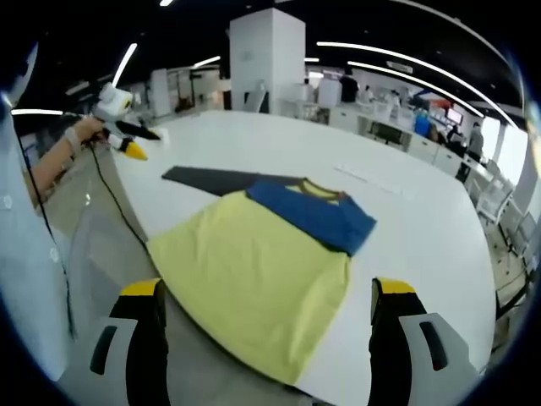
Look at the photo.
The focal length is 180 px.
What's the camera depth reading for the point at 348,295 (millimeters)? Tell me briefly. It's 243 mm away.
Is the separation between the point at 396,96 and the camera under 3000 mm? Answer yes or no. no
Please determine whether the point at 136,156 is closer to the camera than the point at 334,171. Answer yes or no. yes
Estimate the distance between the camera and the point at 193,66. (in millimeters) Tell me briefly. The depth is 4487 mm.
Measured from the camera, is the point at 126,194 farther than the point at 176,230? Answer yes or no. yes
The point at 193,66 from the point at 126,194, distance (millimeters)? Tell me briefly. Just about 6548 mm.
The point at 136,156 is how far from the point at 396,96 (millimeters)? Tell me briefly. That's roughly 6353 mm.
